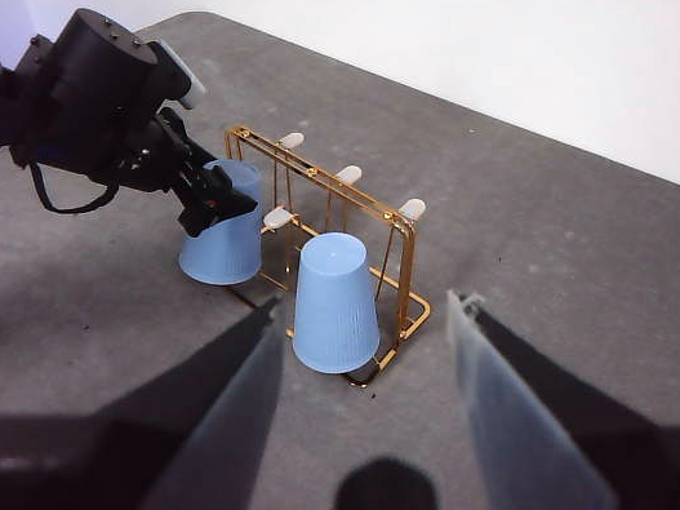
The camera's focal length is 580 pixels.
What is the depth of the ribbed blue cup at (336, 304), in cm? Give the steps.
Actual size ≈ 12.4 cm
Edge pixels: (336, 233), (336, 372)
Size in pixels = 372 − 233 = 139 px
Depth = focal length × actual size / size in pixels = 580 × 12.4 / 139 = 51.7 cm
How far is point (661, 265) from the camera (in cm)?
69.9
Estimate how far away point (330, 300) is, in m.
0.48
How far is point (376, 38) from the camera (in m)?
0.95
